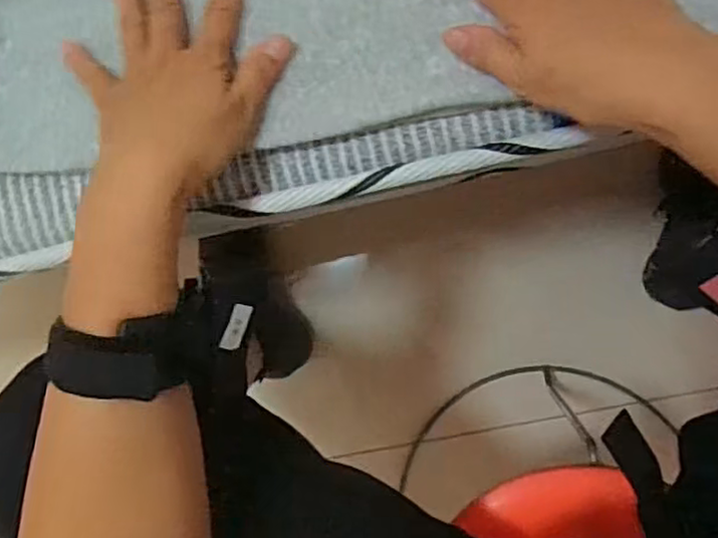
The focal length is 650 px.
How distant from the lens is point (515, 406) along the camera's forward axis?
0.751m

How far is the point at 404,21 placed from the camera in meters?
0.340

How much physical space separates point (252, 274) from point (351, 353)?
6.13 inches

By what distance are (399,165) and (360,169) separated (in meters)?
0.022

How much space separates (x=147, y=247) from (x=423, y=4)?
0.625 feet

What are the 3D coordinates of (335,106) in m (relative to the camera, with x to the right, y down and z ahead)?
(-0.012, -0.087, 0.341)

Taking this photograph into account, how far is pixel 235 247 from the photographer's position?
2.591 feet

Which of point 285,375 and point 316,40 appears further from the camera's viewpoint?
point 285,375

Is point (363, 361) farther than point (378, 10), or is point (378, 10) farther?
point (363, 361)

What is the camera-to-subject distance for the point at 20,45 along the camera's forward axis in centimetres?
36.9

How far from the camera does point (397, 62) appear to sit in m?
0.339

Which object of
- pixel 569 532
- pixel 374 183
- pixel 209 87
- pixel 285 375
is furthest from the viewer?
pixel 285 375

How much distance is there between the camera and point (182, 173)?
29.5 cm

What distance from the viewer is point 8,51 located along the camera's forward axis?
14.51 inches

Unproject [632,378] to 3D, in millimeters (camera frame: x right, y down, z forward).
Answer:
(293, 115, 722)

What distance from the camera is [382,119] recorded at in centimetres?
33.7

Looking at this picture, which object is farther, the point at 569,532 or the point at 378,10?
the point at 569,532

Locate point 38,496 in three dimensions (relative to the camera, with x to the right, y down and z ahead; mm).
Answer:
(-142, 99, 305)

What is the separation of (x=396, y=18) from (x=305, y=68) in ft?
0.184

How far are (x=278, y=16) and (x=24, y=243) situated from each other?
0.198 metres

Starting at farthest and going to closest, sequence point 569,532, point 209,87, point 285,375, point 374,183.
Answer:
point 285,375, point 569,532, point 374,183, point 209,87

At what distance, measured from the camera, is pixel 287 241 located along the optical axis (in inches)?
31.65

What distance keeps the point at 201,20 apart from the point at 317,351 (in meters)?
0.527
